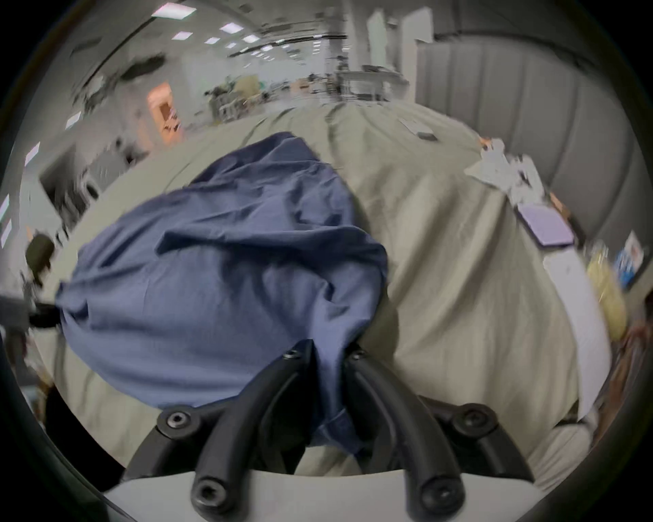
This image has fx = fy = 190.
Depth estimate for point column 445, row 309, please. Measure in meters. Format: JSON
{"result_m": 0.120}
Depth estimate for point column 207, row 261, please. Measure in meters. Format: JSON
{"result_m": 0.143}
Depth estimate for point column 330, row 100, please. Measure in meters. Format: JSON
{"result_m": 3.845}
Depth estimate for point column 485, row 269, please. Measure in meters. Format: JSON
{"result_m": 0.133}
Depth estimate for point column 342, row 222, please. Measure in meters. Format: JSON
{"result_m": 0.161}
